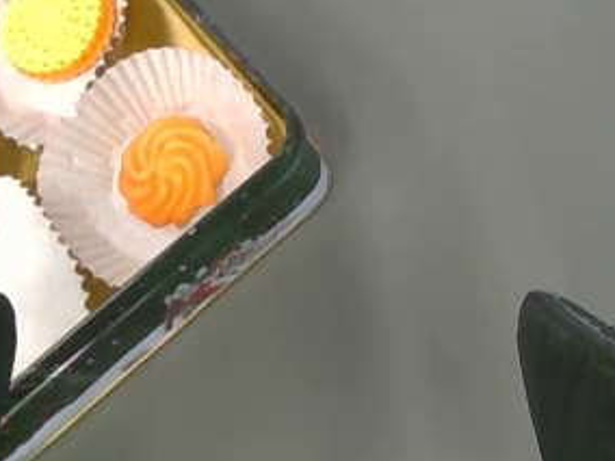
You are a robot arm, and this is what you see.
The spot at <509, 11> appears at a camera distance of 12 inches.
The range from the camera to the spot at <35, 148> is 12 inches.
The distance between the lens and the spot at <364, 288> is 12 inches.
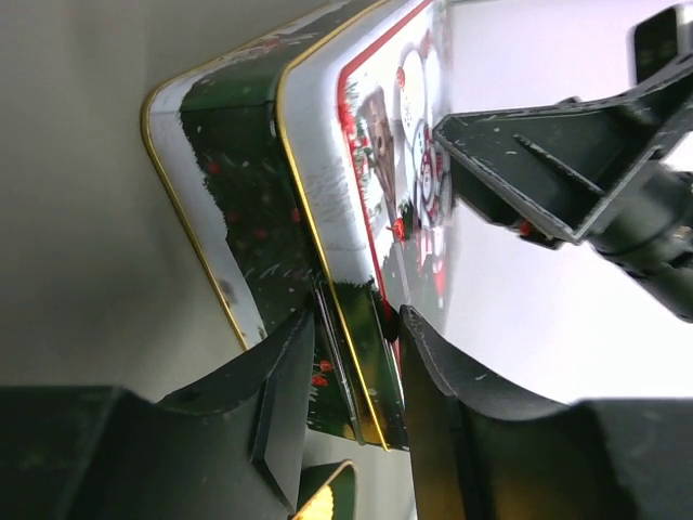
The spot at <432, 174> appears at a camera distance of 8 inches.
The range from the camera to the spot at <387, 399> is 6 inches.
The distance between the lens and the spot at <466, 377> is 3 inches.
